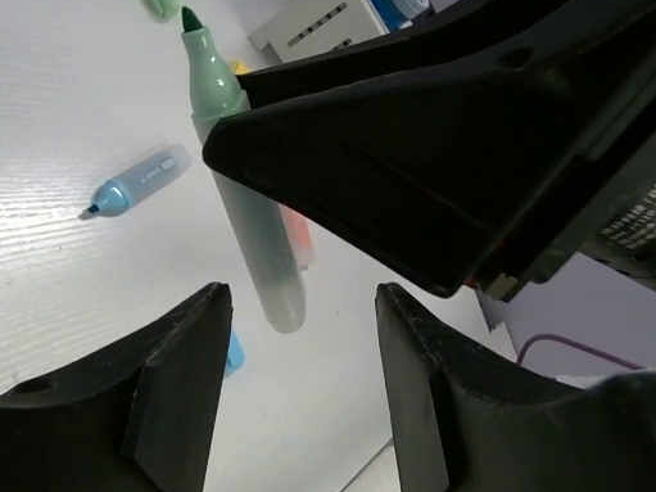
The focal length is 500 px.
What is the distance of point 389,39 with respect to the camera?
14.9 centimetres

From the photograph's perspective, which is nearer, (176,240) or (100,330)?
(100,330)

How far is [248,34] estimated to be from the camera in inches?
21.03

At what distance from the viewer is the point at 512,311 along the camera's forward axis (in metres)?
0.840

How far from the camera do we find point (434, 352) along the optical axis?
9.0 cm

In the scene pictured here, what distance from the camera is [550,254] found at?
138mm

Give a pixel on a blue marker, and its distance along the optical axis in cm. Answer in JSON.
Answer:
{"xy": [139, 181], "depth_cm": 35.9}

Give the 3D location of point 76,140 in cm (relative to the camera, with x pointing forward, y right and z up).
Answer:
(33.9, -17.2, 7.2)

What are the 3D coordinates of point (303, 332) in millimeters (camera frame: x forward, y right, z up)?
(464, -23, -79)

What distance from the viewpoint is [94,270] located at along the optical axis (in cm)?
32.3

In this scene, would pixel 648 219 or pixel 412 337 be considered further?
pixel 648 219

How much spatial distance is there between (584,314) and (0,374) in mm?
769

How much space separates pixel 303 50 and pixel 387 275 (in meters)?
0.275

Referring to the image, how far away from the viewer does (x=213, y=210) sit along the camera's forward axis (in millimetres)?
420

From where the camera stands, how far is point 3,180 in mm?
293

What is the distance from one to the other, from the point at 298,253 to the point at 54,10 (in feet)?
0.905

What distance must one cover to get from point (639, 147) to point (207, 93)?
4.23 inches

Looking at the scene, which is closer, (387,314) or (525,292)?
(387,314)
